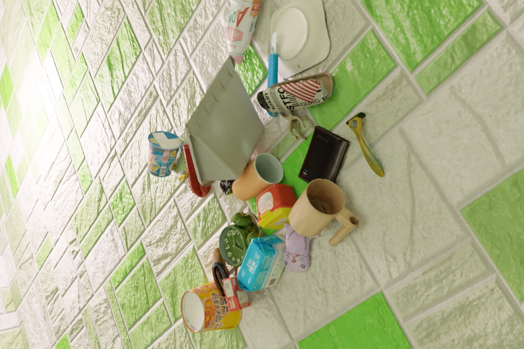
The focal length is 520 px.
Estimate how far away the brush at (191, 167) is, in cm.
137.9
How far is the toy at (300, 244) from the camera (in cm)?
113.9
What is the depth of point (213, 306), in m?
1.28
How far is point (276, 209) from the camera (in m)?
1.12
